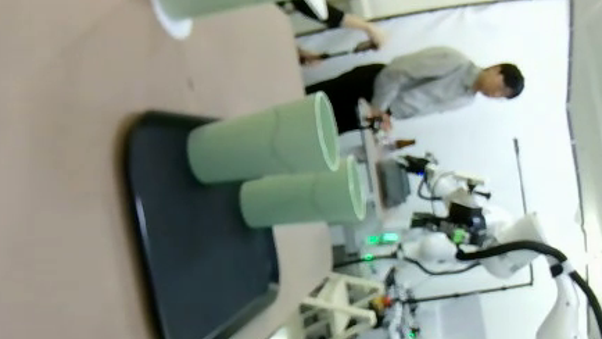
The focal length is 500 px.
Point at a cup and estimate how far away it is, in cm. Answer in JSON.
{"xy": [290, 138], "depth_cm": 52.1}
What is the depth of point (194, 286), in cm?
55.4
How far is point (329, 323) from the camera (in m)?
2.18
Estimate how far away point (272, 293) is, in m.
0.75
